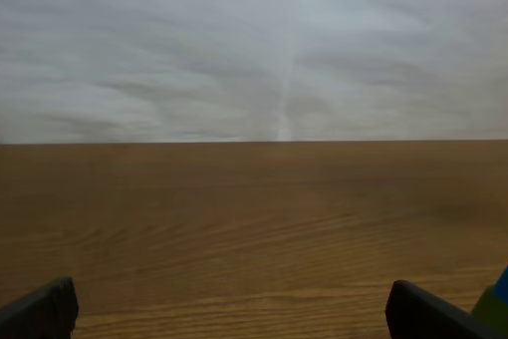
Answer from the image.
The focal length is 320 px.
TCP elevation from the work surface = 18 centimetres
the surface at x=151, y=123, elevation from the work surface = 4 centimetres
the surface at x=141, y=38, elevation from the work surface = 19 centimetres
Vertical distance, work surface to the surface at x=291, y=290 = 0 centimetres
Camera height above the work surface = 26 centimetres
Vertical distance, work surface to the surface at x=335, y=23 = 23 centimetres
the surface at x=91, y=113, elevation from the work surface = 6 centimetres
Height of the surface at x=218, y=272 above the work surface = 0 centimetres
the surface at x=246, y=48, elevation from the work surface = 18 centimetres
